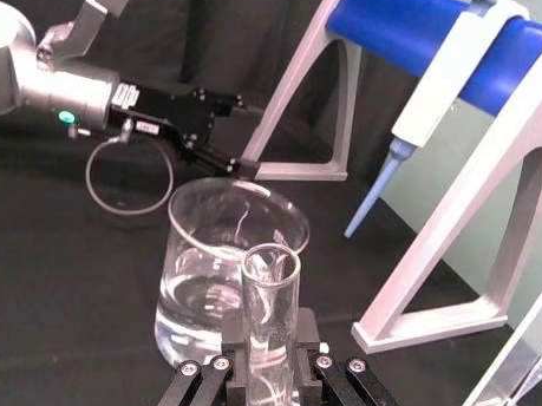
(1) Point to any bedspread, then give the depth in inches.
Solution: I don't see any bedspread in this image.
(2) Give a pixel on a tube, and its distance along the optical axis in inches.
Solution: [271, 302], 5 inches
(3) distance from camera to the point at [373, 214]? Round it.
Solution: ~25 inches
